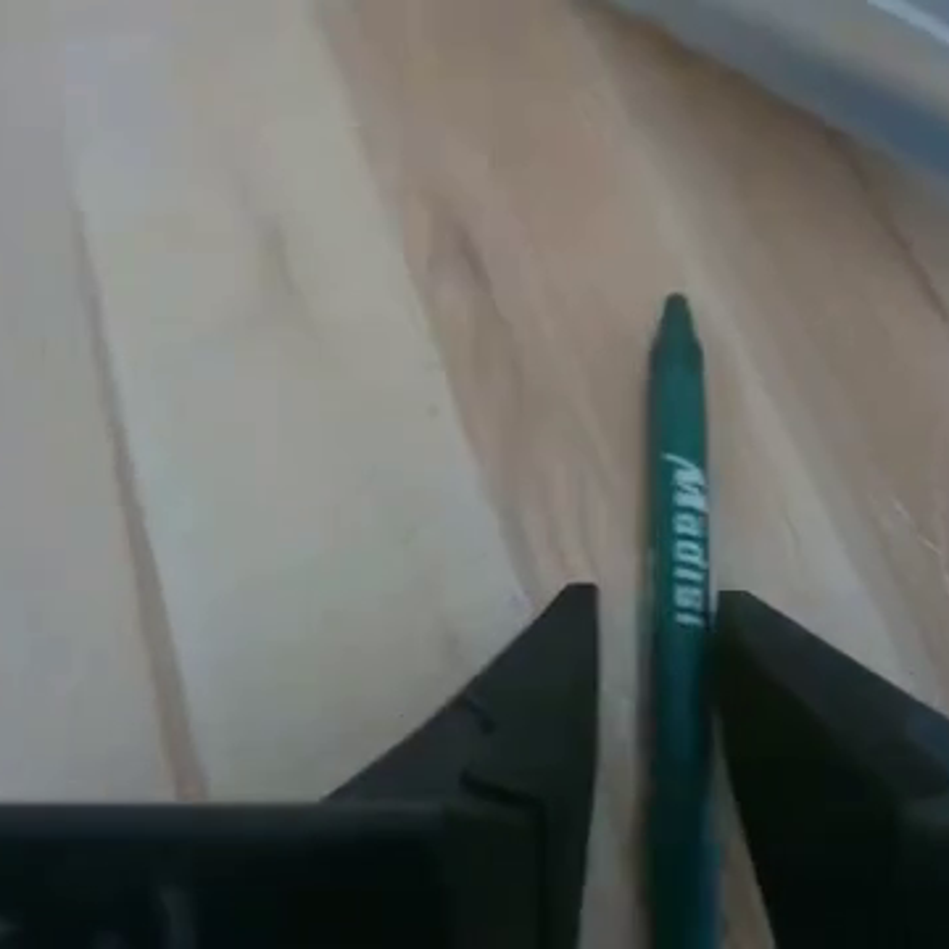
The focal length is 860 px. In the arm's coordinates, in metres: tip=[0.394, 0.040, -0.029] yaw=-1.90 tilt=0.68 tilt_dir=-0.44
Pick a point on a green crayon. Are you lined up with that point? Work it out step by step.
Green crayon: pixel (670, 539)
Where the gripper would land if lowered straight down: (657, 627)
Gap right in the image ≈ -0.002 m
Gap up in the image ≈ 0.007 m
Image right, in the arm's axes = (cos(yaw), sin(yaw)) = (cos(-1.90), sin(-1.90)) = (-0.323, -0.946)
Image up, in the arm's axes = (-sin(yaw), cos(yaw)) = (0.946, -0.323)
Move = gap right × image right + gap up × image up = -0.002 × (-0.323, -0.946) + 0.007 × (0.946, -0.323) = (0.007, 0.000) m
Goal = tip + move = (0.394, 0.040) + (0.007, 0.000) = (0.401, 0.040) m
Distance to move = √(0.007² + 0.000²) = 0.007 m
Lined up (within 0.02 m)? 0.007 < 0.02, so yes
